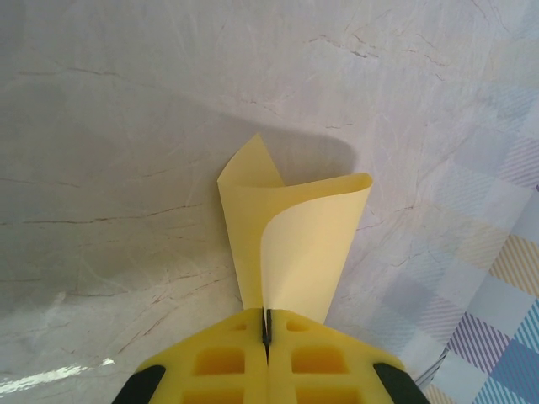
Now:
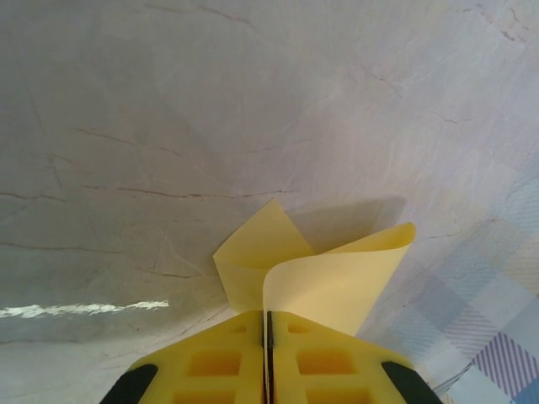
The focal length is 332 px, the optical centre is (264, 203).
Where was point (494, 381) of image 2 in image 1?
[471, 362]
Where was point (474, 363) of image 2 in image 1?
[449, 347]
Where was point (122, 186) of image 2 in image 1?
[29, 219]
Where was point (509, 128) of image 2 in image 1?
[394, 126]
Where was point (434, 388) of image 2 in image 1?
[417, 379]
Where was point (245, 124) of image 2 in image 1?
[134, 153]
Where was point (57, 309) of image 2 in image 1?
out of view
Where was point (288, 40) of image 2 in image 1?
[155, 83]
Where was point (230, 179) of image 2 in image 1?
[132, 202]
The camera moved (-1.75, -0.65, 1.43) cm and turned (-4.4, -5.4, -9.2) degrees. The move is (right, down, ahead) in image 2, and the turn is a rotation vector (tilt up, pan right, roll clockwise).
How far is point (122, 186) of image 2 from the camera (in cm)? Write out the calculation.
Match in image 1: (29, 219)
Lens distortion: small
Corrected for the turn = (29, 219) rotated by (4.4, 5.4, 9.2) degrees = (75, 160)
Disparity in x = 75 - 122 = -47 px
Pixels from centre = 75 - 264 = -189 px
Depth = (focal length * move right - pixels from centre * move ahead) / disparity = (332 * (-1.75) - (-189) * 1.43) / (-47) = (-581 - (-270.27)) / (-47) = -310.73 / (-47) = 6.6 cm
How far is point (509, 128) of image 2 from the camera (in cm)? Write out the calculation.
Match in image 1: (394, 126)
Lens distortion: small
Corrected for the turn = (394, 126) rotated by (4.4, 5.4, 9.2) degrees = (448, 121)
Disparity in x = 448 - 509 = -61 px
Pixels from centre = 448 - 264 = 184 px
Depth = (focal length * move right - pixels from centre * move ahead) / disparity = (332 * (-1.75) - 184 * 1.43) / (-61) = (-581 - 263.12) / (-61) = -844.12 / (-61) = 13.8 cm
